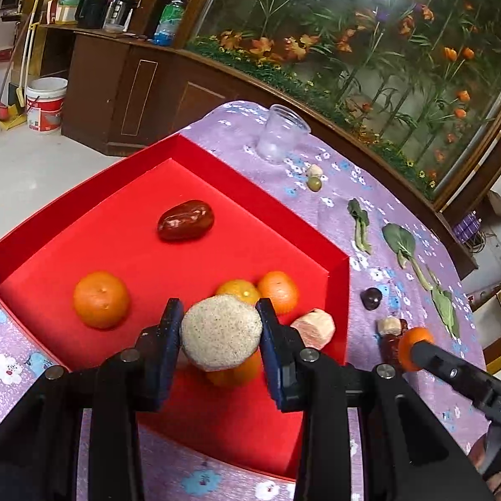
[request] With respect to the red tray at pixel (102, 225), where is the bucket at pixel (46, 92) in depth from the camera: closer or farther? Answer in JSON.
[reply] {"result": "farther"}
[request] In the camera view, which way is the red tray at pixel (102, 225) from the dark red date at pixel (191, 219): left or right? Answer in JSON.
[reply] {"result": "left"}
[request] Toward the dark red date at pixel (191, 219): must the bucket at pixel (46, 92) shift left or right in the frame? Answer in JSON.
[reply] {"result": "right"}
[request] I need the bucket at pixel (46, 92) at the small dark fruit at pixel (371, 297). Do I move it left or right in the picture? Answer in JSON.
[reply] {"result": "right"}
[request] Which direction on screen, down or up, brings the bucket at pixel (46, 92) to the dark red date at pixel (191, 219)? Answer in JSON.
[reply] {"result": "down"}
